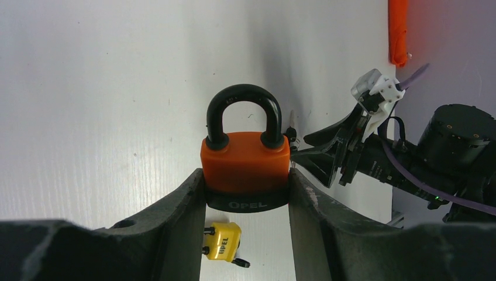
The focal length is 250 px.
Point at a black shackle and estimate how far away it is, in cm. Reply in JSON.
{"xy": [243, 92], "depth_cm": 10.4}
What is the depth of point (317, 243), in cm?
7.6
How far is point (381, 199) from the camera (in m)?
0.670
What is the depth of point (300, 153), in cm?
38.9
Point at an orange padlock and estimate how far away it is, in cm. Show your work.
Position in the image: (245, 156)
Opposite edges: (201, 148), (289, 148)
Size in pixels = 289 − 201 = 88 px
Actual size ≈ 4.2 cm
Distance from the camera = focal length × actual size / size in pixels = 250 × 4.2 / 88 = 11.9 cm
